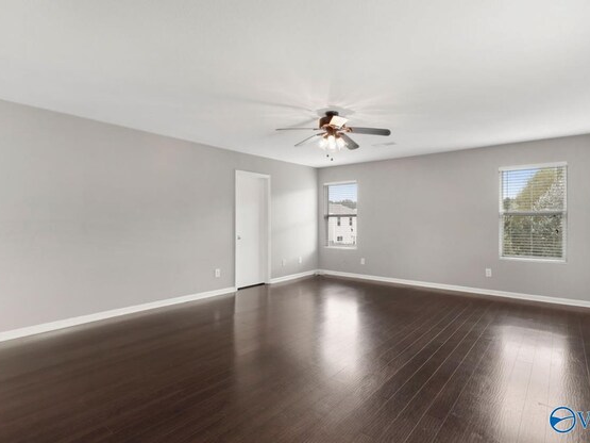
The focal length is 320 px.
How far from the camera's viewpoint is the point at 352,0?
1.82 m

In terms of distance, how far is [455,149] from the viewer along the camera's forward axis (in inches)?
215

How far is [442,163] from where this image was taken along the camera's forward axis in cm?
571

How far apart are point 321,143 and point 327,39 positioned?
5.32 feet

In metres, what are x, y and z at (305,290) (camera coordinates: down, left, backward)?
(1.24, -0.21, -5.80)

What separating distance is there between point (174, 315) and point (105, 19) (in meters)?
3.42

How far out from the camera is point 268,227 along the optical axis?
640 centimetres

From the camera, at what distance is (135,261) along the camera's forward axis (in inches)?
178

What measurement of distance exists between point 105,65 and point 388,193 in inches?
202

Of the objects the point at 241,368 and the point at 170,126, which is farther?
the point at 170,126

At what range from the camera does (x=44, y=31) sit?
224cm

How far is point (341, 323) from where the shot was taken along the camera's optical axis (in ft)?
12.9

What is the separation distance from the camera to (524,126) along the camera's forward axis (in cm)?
408

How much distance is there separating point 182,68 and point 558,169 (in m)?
5.30

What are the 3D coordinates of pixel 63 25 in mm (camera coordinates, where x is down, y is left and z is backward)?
(-1276, 1501, -2168)

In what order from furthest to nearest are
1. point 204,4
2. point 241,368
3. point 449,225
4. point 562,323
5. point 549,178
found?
point 449,225, point 549,178, point 562,323, point 241,368, point 204,4

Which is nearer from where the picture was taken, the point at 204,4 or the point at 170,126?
the point at 204,4

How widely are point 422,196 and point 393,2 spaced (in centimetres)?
460

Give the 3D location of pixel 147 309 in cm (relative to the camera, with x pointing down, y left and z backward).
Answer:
(123, 206, -461)

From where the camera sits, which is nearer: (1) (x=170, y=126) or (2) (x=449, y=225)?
(1) (x=170, y=126)

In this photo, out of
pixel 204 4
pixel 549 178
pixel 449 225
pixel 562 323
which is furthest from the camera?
pixel 449 225

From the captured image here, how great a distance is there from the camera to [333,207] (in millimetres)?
7446

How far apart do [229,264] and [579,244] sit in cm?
544
